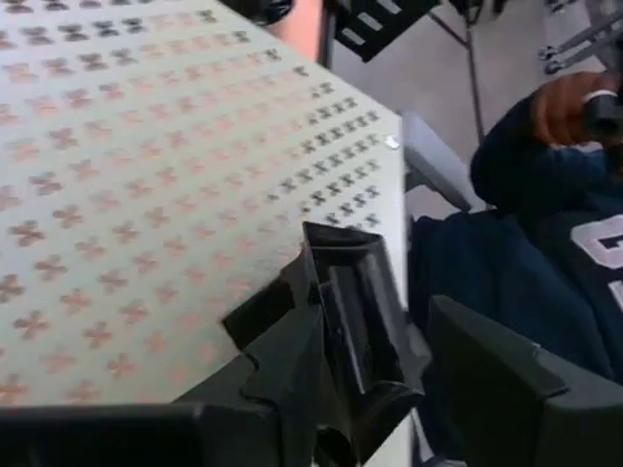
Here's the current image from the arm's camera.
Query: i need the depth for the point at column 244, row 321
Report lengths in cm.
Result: approx. 14.6 cm
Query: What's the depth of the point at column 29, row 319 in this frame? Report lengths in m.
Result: approx. 0.114 m
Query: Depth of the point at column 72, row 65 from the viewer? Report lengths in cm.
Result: approx. 14.2 cm
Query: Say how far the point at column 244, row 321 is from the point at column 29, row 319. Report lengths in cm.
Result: approx. 6.1 cm
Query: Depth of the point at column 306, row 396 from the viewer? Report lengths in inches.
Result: approx. 3.2 in
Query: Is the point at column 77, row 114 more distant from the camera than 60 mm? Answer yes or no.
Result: yes
